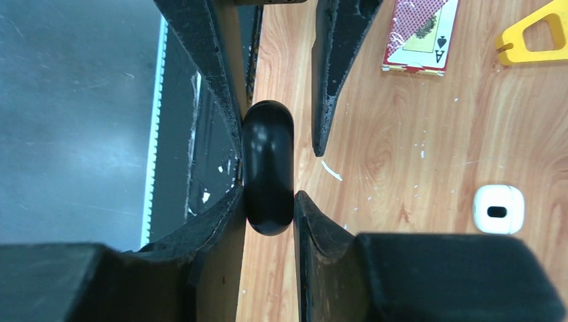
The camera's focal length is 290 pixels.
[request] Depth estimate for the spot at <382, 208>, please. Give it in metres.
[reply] 0.35 metres
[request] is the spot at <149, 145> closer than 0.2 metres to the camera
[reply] No
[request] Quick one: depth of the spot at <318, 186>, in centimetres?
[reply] 36 centimetres
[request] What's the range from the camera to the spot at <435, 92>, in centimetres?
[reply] 32 centimetres
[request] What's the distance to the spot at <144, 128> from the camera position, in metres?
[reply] 0.40 metres
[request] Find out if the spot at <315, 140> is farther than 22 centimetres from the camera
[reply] No
